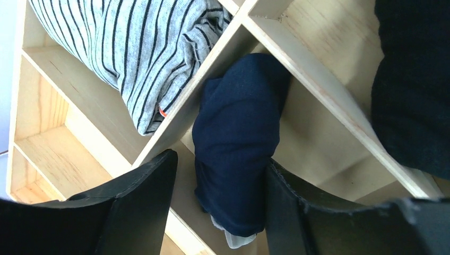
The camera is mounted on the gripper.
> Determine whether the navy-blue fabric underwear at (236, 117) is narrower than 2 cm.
no
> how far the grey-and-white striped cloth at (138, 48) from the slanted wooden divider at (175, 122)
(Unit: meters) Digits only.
0.040
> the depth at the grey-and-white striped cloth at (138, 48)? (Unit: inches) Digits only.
4.3
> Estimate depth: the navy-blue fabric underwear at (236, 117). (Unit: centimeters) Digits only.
9.5
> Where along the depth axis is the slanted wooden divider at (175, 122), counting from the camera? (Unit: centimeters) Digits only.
12.3
